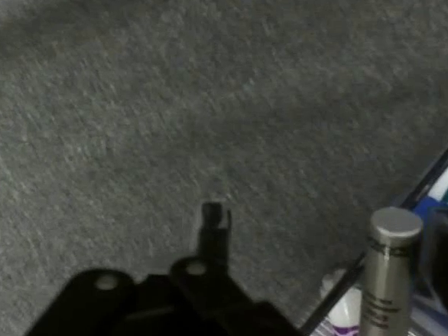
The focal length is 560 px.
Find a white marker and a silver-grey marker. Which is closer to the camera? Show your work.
White marker: pixel (344, 323), depth ≈ 22.3 cm
Silver-grey marker: pixel (386, 289), depth ≈ 16.3 cm
Depths: 16.3 < 22.3
Answer: silver-grey marker
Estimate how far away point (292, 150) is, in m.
0.231
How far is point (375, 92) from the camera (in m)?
0.224
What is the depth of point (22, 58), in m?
0.237
